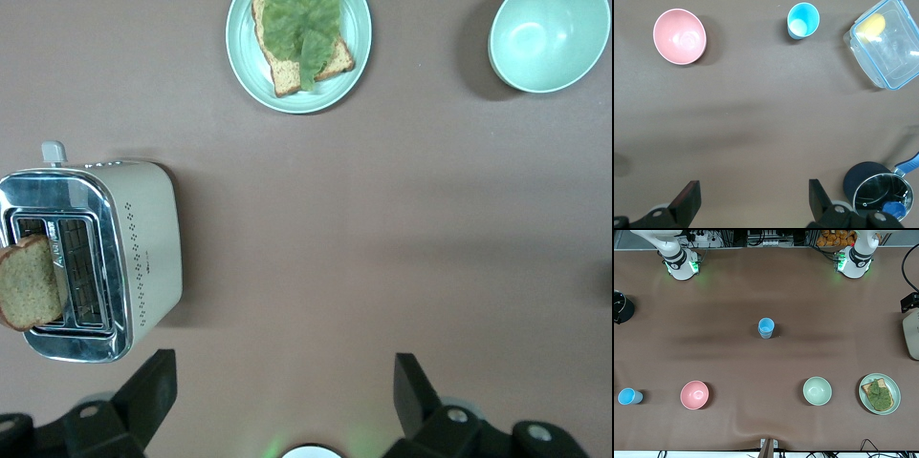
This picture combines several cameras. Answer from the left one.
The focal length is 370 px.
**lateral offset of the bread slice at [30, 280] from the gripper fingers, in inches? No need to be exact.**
left by 13 inches

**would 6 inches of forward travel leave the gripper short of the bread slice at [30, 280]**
yes

